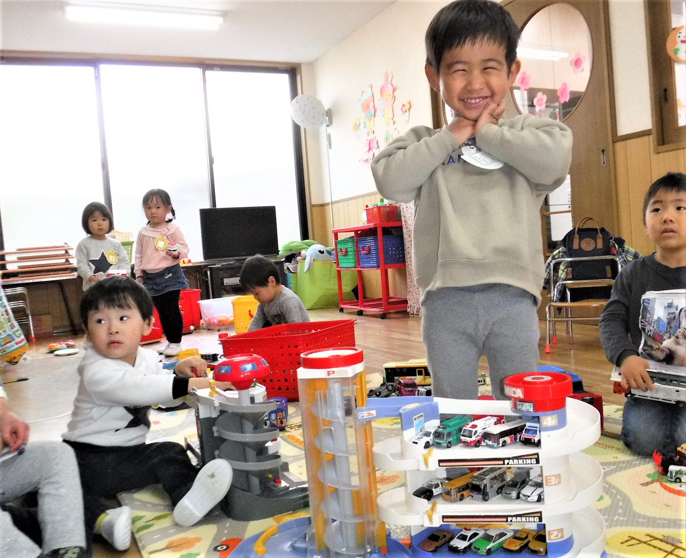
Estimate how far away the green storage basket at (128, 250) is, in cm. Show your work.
Edges: (129, 240), (129, 263)
True size ≈ 21.1 cm
Size in pixels = 263 - 240 = 23 px
Focal length ≈ 580 px
Distance = focal length · true size / size in pixels = 580 · 21.1 / 23 = 532.1 cm
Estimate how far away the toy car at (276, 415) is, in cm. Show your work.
Edges: (281, 396), (280, 430)
True size ≈ 10.4 cm
Size in pixels = √((281 - 280)² + (430 - 396)²) = 34 px
Distance = focal length · true size / size in pixels = 580 · 10.4 / 34 = 177.4 cm
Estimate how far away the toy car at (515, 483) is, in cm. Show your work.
Edges: (524, 468), (507, 498)
True size ≈ 5.1 cm
Size in pixels = √((524 - 507)² + (498 - 468)²) = 34 px
Distance = focal length · true size / size in pixels = 580 · 5.1 / 34 = 87.0 cm
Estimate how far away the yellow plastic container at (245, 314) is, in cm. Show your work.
Edges: (245, 295), (245, 332)
True size ≈ 25.9 cm
Size in pixels = 332 - 295 = 37 px
Distance = focal length · true size / size in pixels = 580 · 25.9 / 37 = 406.0 cm
